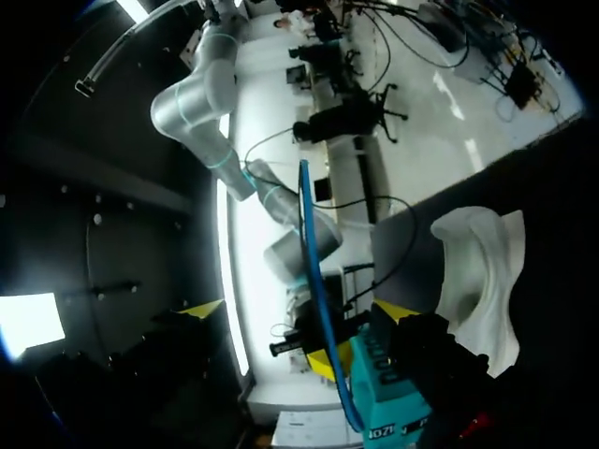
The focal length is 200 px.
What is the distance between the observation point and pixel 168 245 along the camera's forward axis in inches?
102.93

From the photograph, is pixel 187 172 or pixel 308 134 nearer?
pixel 308 134

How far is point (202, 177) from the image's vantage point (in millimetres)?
3166

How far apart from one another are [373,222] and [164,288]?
3.476 metres

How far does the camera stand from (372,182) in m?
3.009

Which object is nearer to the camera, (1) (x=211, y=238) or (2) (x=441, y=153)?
(2) (x=441, y=153)

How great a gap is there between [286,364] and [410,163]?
3703mm

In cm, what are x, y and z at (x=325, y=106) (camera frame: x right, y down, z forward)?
(43.6, -215.5, 294.9)

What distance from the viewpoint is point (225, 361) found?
2.850 m

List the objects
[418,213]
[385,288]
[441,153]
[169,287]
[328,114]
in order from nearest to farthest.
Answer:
[418,213] < [385,288] < [441,153] < [328,114] < [169,287]

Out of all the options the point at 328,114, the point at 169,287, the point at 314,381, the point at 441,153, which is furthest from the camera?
the point at 314,381

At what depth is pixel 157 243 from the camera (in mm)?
2361

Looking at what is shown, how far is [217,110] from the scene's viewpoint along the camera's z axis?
308mm

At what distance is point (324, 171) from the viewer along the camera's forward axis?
127.01 inches

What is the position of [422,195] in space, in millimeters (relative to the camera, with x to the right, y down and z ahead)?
(1113, -316, 1536)

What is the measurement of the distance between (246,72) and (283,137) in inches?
94.13

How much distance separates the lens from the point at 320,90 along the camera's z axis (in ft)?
9.629

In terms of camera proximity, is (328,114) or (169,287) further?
(169,287)

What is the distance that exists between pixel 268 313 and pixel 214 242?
1502 mm

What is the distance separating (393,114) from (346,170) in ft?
5.455

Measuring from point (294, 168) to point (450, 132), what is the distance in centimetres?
263.7

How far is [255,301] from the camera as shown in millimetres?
3218

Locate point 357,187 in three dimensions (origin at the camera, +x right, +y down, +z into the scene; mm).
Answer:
(955, -709, 3183)
